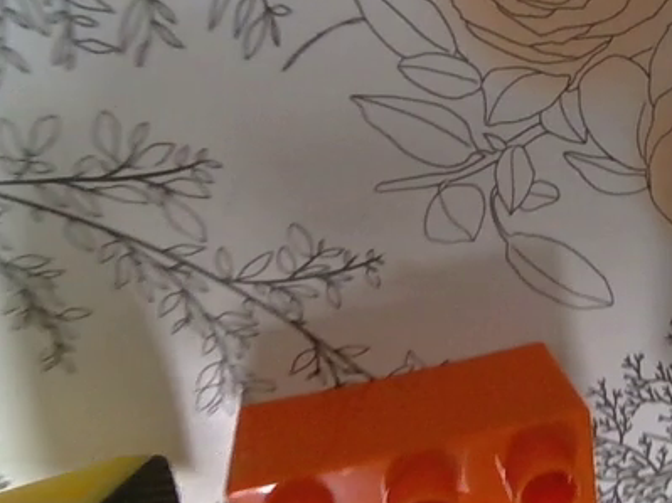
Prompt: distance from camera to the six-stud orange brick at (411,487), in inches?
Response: 3.2

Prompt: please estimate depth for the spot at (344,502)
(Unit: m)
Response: 0.085

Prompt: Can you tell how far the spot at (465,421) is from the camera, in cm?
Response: 8.7

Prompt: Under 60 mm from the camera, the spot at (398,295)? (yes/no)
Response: no

